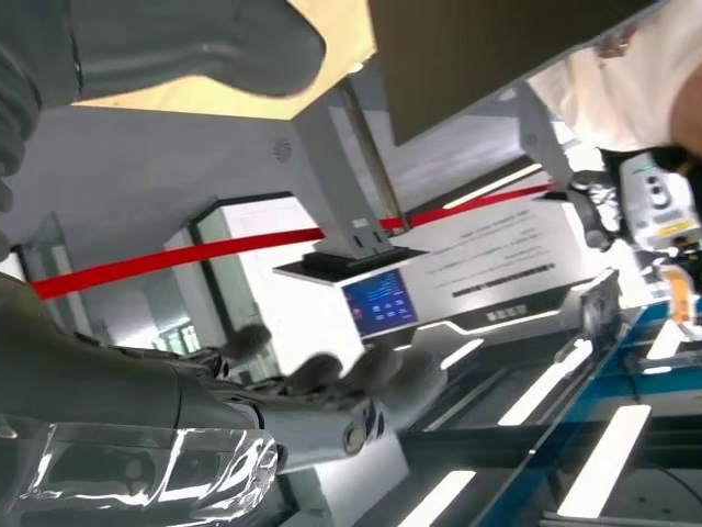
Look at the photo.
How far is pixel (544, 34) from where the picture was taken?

Around 0.261 m

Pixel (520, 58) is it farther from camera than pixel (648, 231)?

No

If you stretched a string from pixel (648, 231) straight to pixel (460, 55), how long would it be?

Around 1.639 m

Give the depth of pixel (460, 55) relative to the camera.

Around 0.294 m

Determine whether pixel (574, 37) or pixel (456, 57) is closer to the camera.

Pixel (574, 37)

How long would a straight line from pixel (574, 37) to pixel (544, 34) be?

Around 0.016 m

